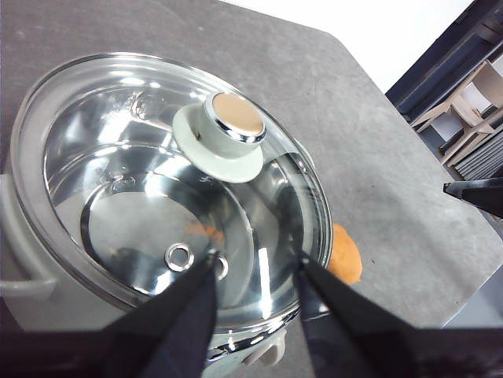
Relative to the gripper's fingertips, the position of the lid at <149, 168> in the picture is higher.
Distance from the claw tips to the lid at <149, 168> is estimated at 25 centimetres.
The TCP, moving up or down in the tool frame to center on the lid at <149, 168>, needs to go 3 centimetres down.
